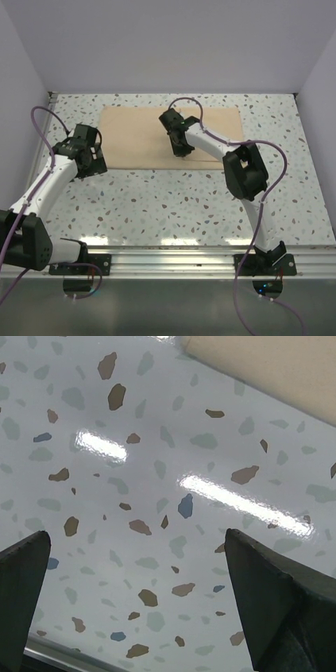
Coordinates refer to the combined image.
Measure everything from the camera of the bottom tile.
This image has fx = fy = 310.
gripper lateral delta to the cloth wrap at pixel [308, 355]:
115 mm to the right
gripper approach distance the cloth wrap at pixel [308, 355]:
126 mm
